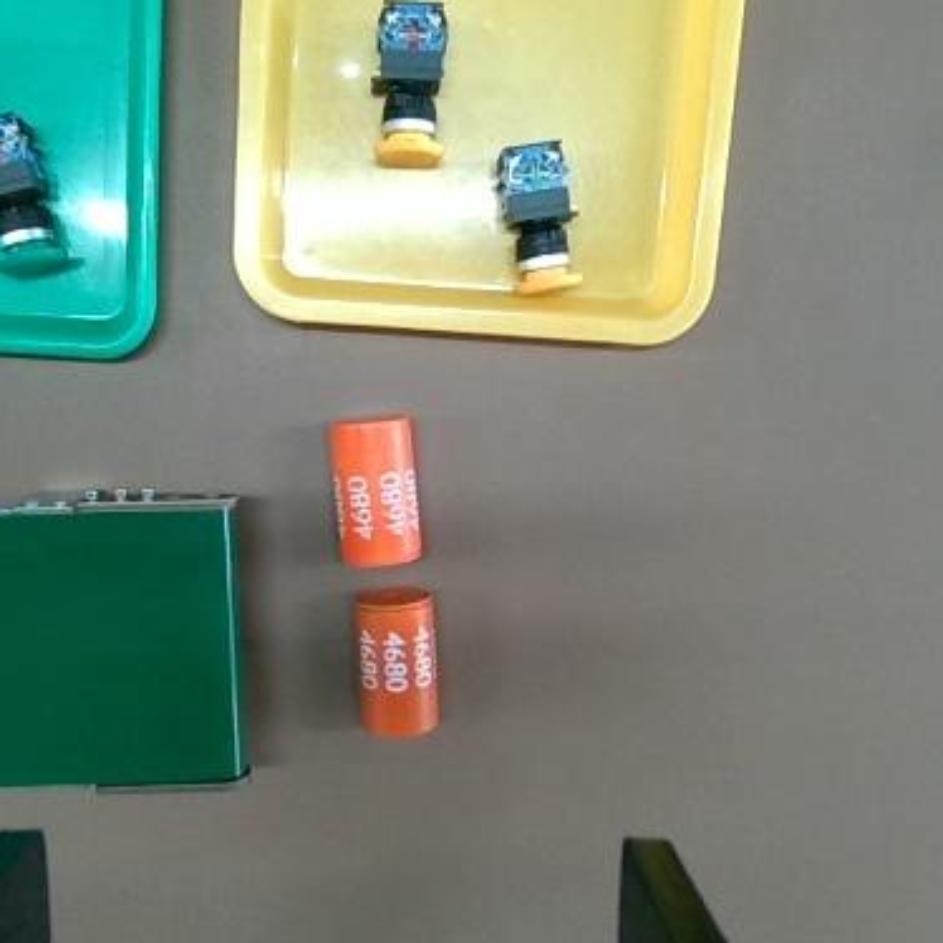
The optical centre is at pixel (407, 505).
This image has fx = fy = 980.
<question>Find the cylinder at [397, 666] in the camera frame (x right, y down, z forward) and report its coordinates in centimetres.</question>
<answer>(-0.6, 9.1, 55.4)</answer>
